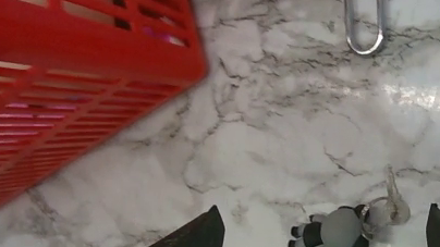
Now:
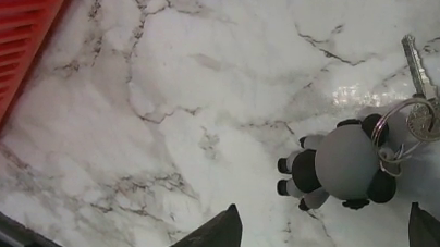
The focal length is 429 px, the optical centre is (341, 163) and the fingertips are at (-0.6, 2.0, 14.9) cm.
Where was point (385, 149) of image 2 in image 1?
[366, 224]
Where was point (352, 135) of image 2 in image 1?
[348, 213]
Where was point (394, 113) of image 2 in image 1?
[374, 206]
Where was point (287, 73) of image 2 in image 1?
[311, 174]
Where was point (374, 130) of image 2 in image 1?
[361, 211]
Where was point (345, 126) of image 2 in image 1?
[343, 209]
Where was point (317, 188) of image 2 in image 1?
[318, 245]
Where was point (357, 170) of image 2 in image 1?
[348, 234]
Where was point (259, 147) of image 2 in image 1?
[277, 218]
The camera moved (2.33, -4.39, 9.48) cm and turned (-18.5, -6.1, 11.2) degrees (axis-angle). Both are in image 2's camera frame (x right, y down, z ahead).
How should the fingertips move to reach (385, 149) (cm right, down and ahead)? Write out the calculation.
Match in image 1: (366, 224)
Lens distortion: small
Corrected for the turn = (366, 224) rotated by (18.5, 6.1, -11.2) degrees = (411, 74)
Parallax in y = 74 - 149 = -75 px
Pixels from centre = 74 - 163 = -89 px
Depth = (focal length * move down - pixels from centre * move ahead) / parallax = (429 * (-4.39) - (-89) * 9.48) / (-75) = (-1883.31 - (-843.72)) / (-75) = -1039.59 / (-75) = 13.9 cm
Right of the camera = (x - centre x) * depth / focal length = (385 - 341) * 13.9 / 429 = 1.4 cm
Down from the camera = (y - centre y) * depth / focal length = (149 - 163) * 13.9 / 429 = -0.5 cm
Offset = (right, down, depth) - fingertips = (1.4, -0.5, 13.9) - (-0.6, 2.0, 14.9) = (2.0, -2.5, -1.0) cm
Would the fingertips close on that exact spot? no
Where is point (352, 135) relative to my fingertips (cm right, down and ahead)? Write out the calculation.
Match in image 1: (348, 213)
Lens distortion: small
Corrected for the turn = (348, 213) rotated by (18.5, 6.1, -11.2) degrees = (391, 67)
Parallax in y = 67 - 135 = -68 px
Pixels from centre = 67 - 163 = -96 px
Depth = (focal length * move down - pixels from centre * move ahead) / parallax = (429 * (-4.39) - (-96) * 9.48) / (-68) = (-1883.31 - (-910.08)) / (-68) = -973.23 / (-68) = 14.3 cm
Right of the camera = (x - centre x) * depth / focal length = (352 - 341) * 14.3 / 429 = 0.4 cm
Down from the camera = (y - centre y) * depth / focal length = (135 - 163) * 14.3 / 429 = -0.9 cm
Offset = (right, down, depth) - fingertips = (0.4, -0.9, 14.3) - (-0.6, 2.0, 14.9) = (1.0, -2.9, -0.6) cm
Would the fingertips close on that exact spot? no
